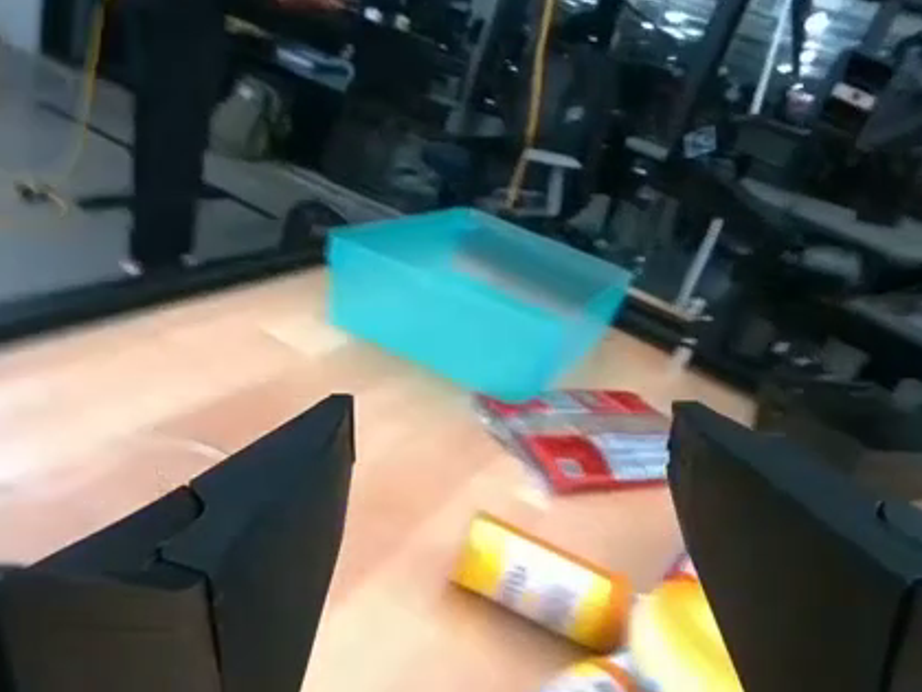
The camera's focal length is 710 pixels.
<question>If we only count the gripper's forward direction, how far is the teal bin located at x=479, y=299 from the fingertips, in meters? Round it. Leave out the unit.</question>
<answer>0.35</answer>
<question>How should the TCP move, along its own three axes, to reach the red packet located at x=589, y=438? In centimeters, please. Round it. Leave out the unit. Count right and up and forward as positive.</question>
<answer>(+9, -19, +32)</answer>
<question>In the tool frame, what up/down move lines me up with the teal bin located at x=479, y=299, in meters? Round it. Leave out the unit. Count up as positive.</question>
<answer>-0.10</answer>
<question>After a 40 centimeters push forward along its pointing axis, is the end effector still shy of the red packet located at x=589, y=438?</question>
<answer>Nope</answer>
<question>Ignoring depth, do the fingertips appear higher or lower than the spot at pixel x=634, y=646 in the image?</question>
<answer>Higher</answer>
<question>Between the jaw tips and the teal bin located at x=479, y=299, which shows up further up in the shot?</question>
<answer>The teal bin located at x=479, y=299</answer>
